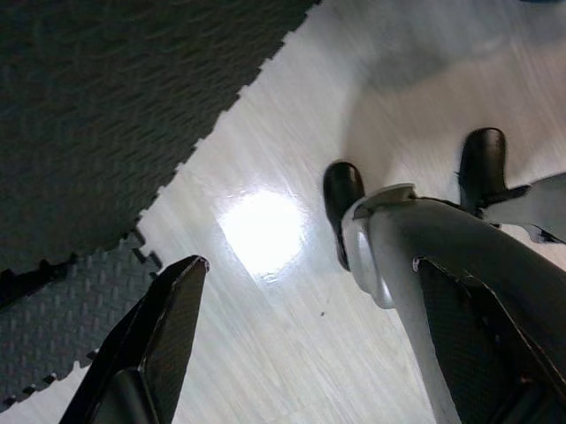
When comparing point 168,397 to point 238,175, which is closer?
point 168,397

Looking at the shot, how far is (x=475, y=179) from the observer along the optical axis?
573 millimetres

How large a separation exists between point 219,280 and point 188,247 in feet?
0.28

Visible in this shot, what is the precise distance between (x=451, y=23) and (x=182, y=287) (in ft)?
2.03

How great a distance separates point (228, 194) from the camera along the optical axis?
644 mm

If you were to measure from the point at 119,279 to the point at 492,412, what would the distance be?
0.67 m

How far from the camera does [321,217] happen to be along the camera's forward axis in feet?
2.08

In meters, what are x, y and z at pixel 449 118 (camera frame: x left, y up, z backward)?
(-0.270, 0.151, -0.588)

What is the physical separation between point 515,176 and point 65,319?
0.85m

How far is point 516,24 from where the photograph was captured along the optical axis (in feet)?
1.79

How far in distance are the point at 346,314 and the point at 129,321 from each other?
644 mm

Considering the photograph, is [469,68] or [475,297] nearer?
[475,297]

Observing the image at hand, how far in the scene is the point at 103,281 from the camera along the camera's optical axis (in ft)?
2.12

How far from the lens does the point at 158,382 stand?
74 millimetres

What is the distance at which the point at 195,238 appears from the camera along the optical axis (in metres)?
0.66

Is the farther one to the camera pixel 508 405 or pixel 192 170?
pixel 192 170

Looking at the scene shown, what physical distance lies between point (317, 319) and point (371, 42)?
49.1 cm

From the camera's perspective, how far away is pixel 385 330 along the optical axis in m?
0.69

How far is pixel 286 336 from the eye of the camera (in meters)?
0.70

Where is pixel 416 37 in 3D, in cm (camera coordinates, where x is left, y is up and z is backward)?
(-20.3, 26.9, -55.4)

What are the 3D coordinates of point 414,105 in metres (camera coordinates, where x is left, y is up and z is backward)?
(-0.211, 0.172, -0.585)
